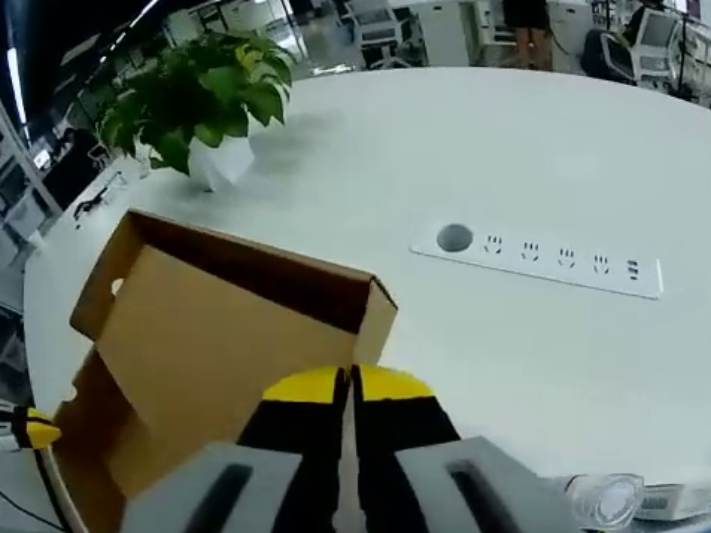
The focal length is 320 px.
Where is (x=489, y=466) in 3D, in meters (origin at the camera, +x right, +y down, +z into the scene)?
(0.029, 0.044, 0.053)

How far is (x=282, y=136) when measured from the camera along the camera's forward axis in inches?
25.26

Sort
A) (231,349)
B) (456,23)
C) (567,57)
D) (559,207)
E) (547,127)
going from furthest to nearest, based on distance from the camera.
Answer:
(456,23) → (567,57) → (547,127) → (559,207) → (231,349)

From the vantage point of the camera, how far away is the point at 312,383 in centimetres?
10.1

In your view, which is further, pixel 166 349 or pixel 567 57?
pixel 567 57

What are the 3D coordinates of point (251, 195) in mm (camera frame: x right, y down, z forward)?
(-182, -121, 514)

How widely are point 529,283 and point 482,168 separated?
195 millimetres

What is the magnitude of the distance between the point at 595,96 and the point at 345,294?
0.69 m

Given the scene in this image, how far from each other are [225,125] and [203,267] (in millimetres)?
322

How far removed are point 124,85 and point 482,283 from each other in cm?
58.0

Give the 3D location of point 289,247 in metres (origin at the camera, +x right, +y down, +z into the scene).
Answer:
(-0.085, -0.024, 0.403)

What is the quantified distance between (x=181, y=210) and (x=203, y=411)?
1.695 ft

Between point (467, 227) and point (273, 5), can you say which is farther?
point (273, 5)

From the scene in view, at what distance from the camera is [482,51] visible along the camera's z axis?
7.827 ft

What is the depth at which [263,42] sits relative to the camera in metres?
0.42

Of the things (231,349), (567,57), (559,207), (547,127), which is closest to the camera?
(231,349)

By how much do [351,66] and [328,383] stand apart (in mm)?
4334

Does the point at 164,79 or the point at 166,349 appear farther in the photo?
the point at 164,79

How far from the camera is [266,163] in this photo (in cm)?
57.9

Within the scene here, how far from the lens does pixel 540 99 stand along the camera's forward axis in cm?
47.7

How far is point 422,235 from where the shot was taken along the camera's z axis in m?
0.35

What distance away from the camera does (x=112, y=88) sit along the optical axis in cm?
388.3

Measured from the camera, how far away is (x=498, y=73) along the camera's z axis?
0.59 m
